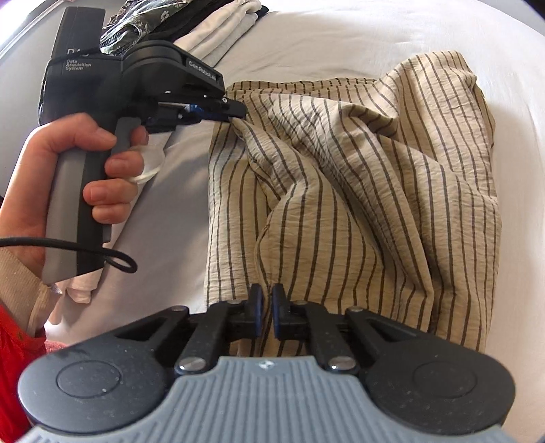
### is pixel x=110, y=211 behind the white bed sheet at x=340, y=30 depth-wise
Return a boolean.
False

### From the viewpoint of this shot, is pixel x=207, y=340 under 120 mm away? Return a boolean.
True

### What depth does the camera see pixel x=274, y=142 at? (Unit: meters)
0.181

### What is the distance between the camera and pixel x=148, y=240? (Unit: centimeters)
27.7

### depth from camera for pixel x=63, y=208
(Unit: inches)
4.8

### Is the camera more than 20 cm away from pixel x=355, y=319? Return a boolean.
False

